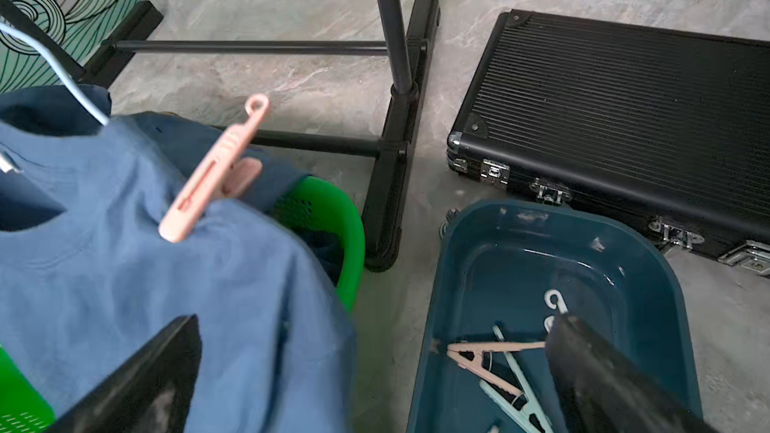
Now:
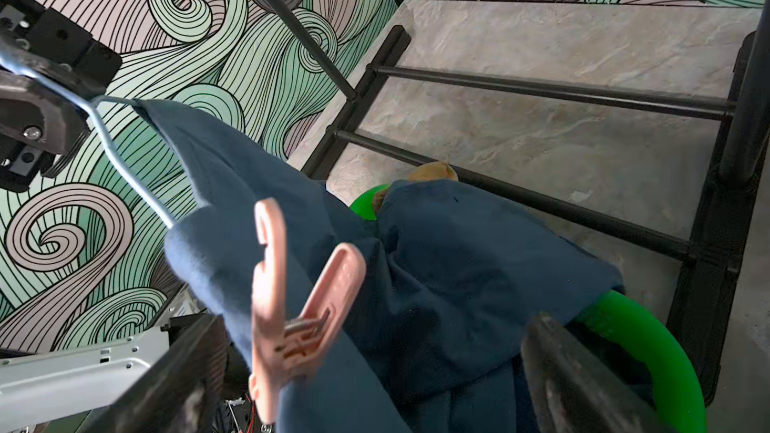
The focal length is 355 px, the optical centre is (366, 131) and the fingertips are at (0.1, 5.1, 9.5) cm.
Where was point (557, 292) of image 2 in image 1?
[264, 186]
